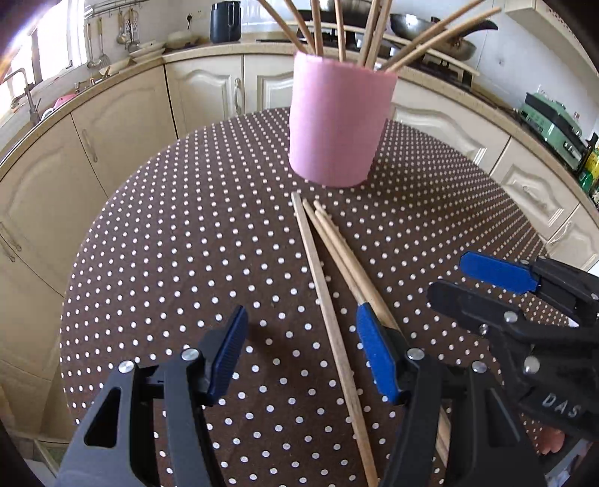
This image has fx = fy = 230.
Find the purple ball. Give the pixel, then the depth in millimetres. No purple ball in view.
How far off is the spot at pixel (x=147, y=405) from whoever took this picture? 56 mm.
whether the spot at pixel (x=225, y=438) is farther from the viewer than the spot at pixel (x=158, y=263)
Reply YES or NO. NO.
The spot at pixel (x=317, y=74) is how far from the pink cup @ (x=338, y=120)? 36 mm.
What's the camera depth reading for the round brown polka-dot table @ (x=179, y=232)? 152 mm.
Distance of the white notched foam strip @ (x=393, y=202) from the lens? Not in frame.
